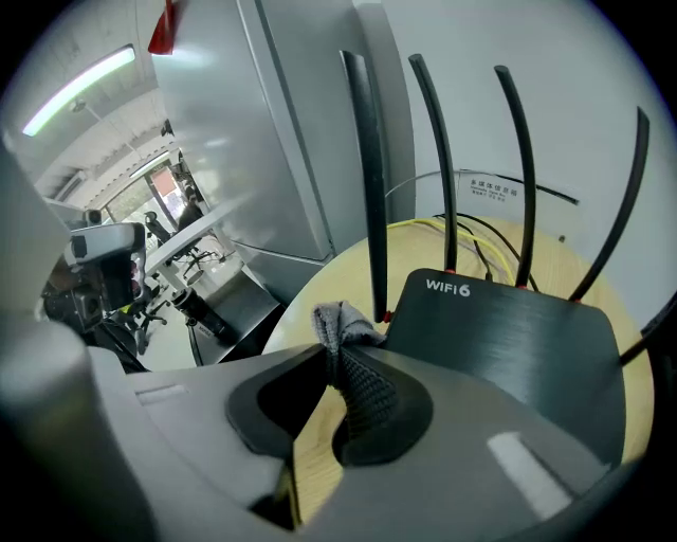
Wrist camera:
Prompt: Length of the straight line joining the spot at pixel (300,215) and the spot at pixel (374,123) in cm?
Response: 21.4 cm.

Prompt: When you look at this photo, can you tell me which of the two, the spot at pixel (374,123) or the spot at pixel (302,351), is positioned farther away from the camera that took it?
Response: The spot at pixel (302,351).

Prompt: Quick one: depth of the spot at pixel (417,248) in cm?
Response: 23.3 cm.

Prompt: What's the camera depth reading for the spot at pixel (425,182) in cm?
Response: 35.1 cm.

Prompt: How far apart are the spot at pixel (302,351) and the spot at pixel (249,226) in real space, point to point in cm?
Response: 40.1 cm.

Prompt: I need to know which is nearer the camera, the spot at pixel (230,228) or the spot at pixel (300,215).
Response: The spot at pixel (300,215).

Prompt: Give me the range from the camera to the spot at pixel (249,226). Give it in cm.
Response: 38.6 cm.

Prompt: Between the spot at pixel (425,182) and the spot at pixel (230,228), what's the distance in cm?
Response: 61.2 cm.

